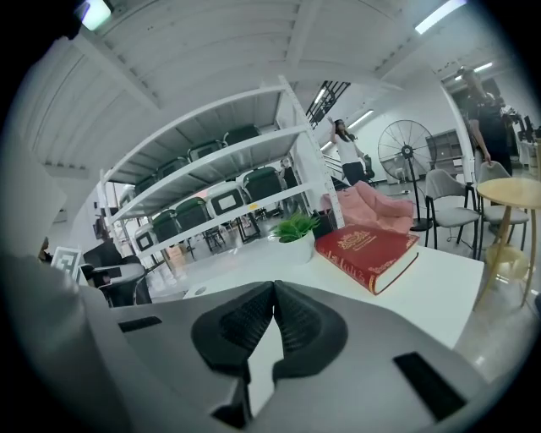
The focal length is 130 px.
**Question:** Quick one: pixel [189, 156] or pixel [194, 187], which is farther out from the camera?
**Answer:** Pixel [194, 187]

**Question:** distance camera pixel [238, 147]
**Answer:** 80.8 cm

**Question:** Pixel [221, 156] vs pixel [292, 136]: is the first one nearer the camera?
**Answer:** Yes

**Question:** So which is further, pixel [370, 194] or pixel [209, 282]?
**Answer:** Pixel [370, 194]

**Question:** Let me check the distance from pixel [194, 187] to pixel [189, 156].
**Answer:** 43.6 cm

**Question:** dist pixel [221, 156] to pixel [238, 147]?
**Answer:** 13.3 cm

